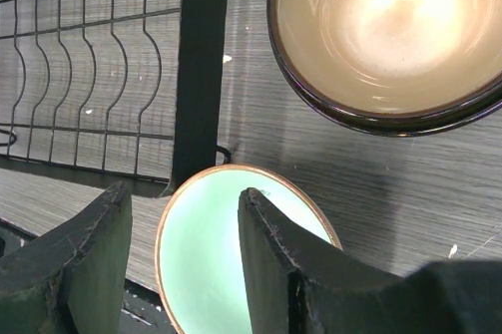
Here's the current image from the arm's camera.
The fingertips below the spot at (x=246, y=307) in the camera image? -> No.
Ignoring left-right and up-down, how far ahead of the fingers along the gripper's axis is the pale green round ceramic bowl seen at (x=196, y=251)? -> 4.2 centimeters or so.
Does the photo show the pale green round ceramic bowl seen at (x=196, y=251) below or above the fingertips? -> The pale green round ceramic bowl seen at (x=196, y=251) appears below the fingertips in the photo.
